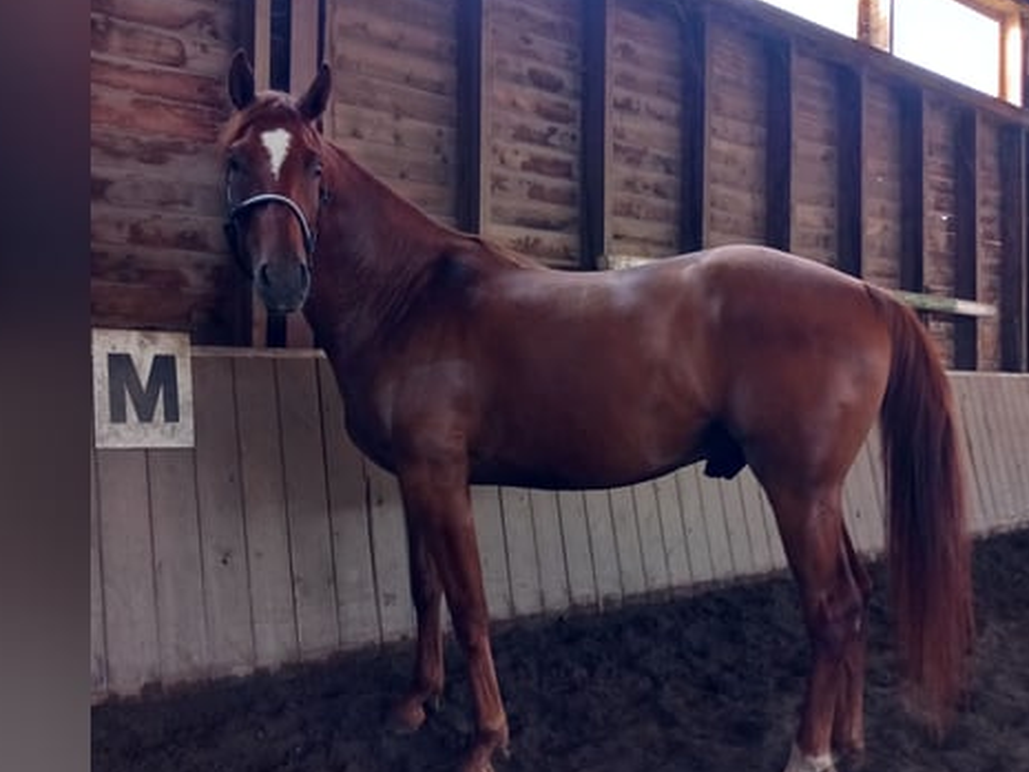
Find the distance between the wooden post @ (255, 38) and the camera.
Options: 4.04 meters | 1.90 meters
4.04 meters

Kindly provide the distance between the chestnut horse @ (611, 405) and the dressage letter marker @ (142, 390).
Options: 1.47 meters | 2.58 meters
1.47 meters

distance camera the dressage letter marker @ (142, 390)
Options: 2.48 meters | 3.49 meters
3.49 meters

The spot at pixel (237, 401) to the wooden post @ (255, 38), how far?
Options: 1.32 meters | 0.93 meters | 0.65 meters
1.32 meters

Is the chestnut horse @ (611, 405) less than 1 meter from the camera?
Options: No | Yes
No

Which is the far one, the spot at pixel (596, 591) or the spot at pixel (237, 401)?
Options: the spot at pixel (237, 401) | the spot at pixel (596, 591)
the spot at pixel (596, 591)

